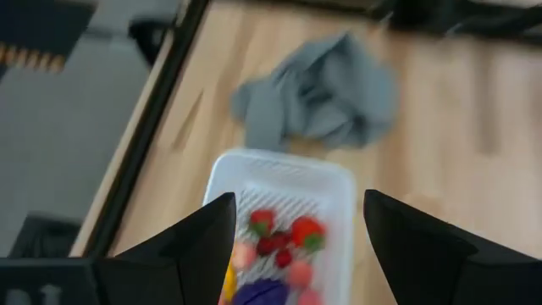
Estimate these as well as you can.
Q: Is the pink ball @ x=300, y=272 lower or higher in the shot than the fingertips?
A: Lower
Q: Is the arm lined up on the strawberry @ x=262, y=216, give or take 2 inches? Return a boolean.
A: False
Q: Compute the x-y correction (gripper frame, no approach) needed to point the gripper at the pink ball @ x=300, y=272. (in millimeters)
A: Right 19 millimeters and down 175 millimeters
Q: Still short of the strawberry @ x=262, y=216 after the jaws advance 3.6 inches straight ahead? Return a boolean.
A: True
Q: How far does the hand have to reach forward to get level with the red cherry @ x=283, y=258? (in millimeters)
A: Approximately 164 millimeters
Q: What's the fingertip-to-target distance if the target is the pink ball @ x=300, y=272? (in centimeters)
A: Approximately 23.0 centimeters
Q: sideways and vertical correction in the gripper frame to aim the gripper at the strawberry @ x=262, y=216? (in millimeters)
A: Left 24 millimeters and down 129 millimeters
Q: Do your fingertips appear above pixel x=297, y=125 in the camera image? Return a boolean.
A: False
